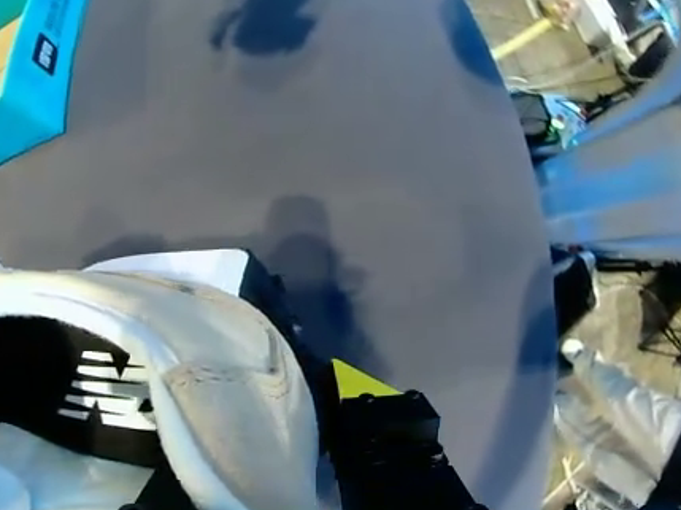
How far would I have to move to get from the point at [516, 396] to the point at [567, 189] in a straight line? Report lengths in cm. Leave out the unit.
50.2
camera to the point at [567, 189] distance pls
Report lengths in cm. Leave out the unit.
64.3
Could you estimate how far the point at [567, 272] is from the camera? Report lengths in cm. Leave out the unit.
89.4
Going by depth from the camera, is the point at [484, 361] the nearer one relative to the point at [573, 377]? Answer yes or no.
yes
What is the depth value of the point at [516, 396]? Report lengths in cm. Leave out the unit.
40.5
Depth of the point at [264, 200] from the viewer? Report lengths in cm. Leave out the unit.
36.6
If you stretched a string from the point at [567, 272] straight to the point at [264, 200], how long would it be? Report lengths in cm. Leave out the unit.
97.8
What is the true 3D distance from the point at [484, 361] to the point at [573, 377]? Report lengths in cm. Leave out the unit.
123.8
